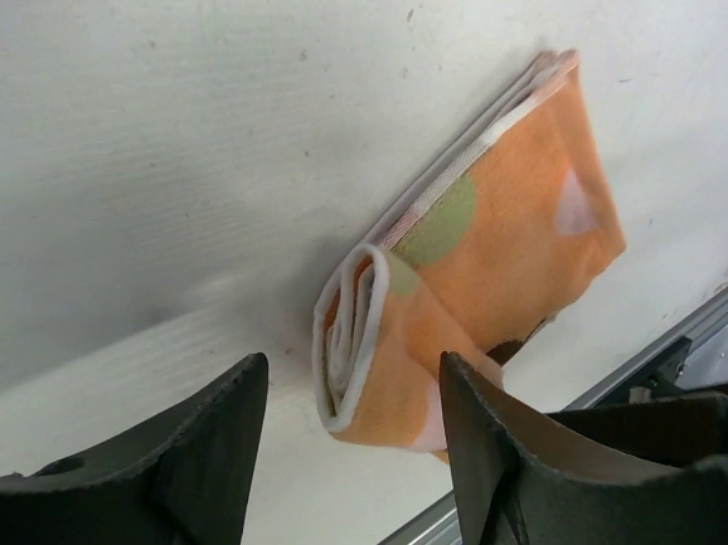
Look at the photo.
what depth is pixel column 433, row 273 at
21 cm.

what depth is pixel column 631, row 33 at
25 cm.

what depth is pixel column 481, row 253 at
23 cm.

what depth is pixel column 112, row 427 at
17 cm.

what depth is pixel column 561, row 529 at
5 cm.

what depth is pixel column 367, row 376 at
16 cm.

